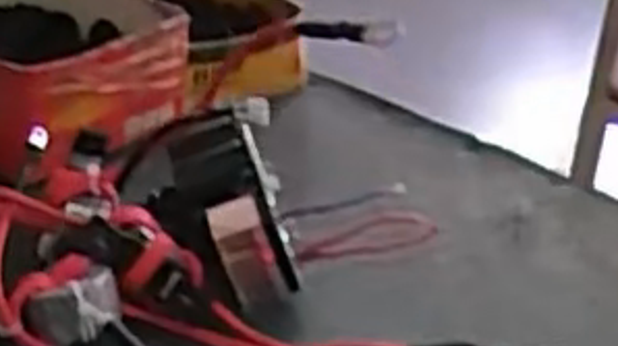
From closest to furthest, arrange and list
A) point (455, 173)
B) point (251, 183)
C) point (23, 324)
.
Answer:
point (23, 324) < point (251, 183) < point (455, 173)

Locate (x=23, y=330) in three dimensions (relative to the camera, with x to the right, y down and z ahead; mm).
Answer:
(-187, 104, 833)

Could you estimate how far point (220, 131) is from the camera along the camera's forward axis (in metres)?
0.965

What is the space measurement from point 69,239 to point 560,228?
0.449 meters

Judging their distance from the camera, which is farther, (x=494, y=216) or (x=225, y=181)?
(x=494, y=216)

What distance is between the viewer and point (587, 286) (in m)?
1.023

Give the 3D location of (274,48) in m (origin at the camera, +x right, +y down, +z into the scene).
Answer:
(-0.033, -0.120, 1.230)

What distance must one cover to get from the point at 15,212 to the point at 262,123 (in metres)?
0.193

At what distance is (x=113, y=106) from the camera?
1.095 m

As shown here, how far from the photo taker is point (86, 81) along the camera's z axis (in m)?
1.007

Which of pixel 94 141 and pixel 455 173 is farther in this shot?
pixel 455 173

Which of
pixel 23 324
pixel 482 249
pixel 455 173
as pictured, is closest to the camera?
pixel 23 324

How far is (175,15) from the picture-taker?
1.094 meters

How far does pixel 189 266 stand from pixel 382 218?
0.517 ft

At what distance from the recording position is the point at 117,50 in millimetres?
1043

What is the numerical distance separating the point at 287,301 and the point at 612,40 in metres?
1.708

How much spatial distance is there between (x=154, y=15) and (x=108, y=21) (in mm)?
62

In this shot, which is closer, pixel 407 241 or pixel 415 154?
pixel 407 241

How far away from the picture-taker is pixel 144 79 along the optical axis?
109.5cm

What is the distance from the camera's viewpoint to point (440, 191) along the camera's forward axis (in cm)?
113.8

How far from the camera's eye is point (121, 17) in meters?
1.162

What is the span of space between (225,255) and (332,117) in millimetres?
378

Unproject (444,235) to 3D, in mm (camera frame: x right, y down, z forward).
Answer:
(110, 50, 1059)
